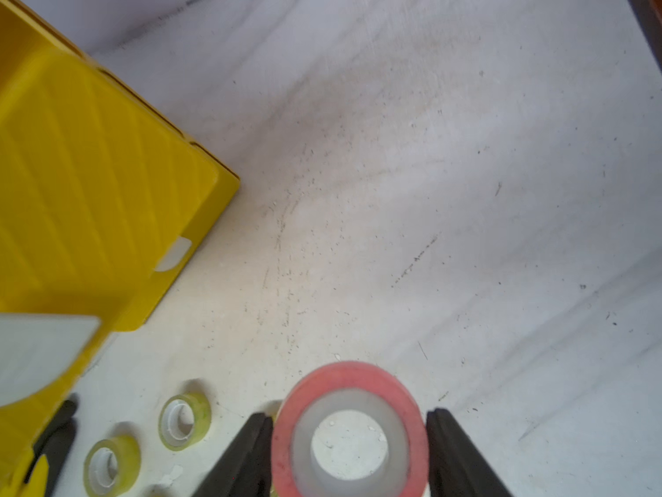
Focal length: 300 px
will need to grip the yellow roll @ column 112, row 461, how wide is it
[centimetres]
5.2cm

Checking: how far is the yellow roll @ column 112, row 461 from my camera right now? [centimetres]
28.8cm

